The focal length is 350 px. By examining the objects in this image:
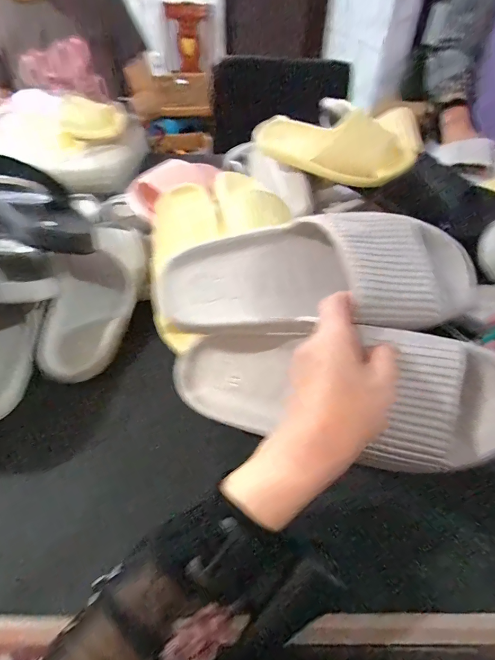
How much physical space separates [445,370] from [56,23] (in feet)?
4.23

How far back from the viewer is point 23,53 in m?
0.98

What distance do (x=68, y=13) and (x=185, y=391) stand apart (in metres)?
1.17

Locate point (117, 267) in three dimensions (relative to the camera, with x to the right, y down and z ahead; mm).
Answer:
(-161, -77, 435)

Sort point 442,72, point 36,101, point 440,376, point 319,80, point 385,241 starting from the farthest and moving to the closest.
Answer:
point 319,80 > point 442,72 > point 36,101 > point 385,241 > point 440,376

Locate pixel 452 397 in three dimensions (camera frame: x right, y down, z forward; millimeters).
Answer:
(156, 51, 265)

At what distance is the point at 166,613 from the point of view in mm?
184

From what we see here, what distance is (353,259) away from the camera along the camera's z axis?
0.27 m

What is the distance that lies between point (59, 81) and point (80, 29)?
149 mm

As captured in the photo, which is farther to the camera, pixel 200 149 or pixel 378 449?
pixel 200 149

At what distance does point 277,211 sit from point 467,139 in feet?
2.39

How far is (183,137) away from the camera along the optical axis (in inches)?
56.05

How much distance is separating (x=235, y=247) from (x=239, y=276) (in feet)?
0.10

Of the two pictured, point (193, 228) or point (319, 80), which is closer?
point (193, 228)

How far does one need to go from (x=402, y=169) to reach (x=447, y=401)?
41.0 centimetres

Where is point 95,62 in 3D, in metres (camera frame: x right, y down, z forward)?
(-0.447, -0.788, 1.028)

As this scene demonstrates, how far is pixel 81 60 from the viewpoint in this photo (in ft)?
3.15

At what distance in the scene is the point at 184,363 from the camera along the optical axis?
346 millimetres

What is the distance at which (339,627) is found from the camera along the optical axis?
254 mm

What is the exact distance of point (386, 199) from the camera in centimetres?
57.6

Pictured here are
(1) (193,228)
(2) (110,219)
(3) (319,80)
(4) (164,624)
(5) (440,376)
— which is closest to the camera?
(4) (164,624)

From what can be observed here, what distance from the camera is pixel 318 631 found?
0.26m

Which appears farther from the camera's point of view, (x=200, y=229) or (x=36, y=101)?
(x=36, y=101)
